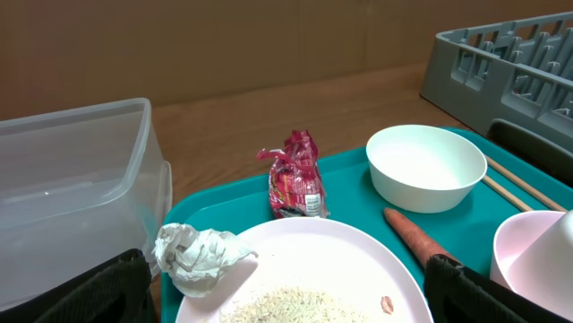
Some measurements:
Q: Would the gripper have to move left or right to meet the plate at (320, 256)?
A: Easy: right.
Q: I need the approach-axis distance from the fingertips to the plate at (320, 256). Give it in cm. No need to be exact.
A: Something like 13cm.
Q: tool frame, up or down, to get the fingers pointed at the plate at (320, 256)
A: The gripper should go down.
